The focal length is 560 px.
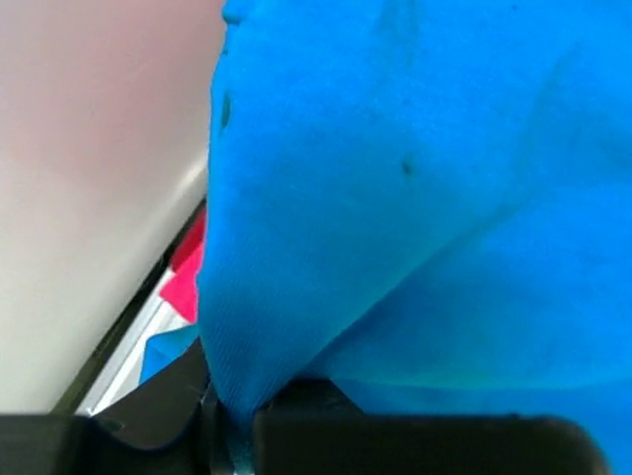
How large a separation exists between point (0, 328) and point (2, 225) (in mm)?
82

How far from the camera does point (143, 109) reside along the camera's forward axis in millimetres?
298

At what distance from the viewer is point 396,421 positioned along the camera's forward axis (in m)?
0.034

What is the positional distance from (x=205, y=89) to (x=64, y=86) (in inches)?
3.83

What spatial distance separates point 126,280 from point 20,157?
0.147 meters

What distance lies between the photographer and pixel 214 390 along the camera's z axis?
0.090 meters

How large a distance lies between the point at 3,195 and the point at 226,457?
0.704ft

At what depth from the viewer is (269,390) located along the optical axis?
0.091 metres

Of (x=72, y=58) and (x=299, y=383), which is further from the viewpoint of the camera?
(x=72, y=58)

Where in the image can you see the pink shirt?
(185, 276)

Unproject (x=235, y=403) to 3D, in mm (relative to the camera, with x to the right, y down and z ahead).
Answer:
(-14, 29, 94)

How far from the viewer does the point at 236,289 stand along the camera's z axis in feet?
0.358

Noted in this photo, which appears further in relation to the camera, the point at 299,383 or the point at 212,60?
the point at 212,60

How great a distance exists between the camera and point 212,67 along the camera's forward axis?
0.321m

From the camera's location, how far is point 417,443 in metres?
0.034

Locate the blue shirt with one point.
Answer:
[468, 171]

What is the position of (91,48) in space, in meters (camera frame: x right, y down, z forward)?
(-0.102, -0.085, 0.246)

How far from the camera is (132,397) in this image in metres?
0.085
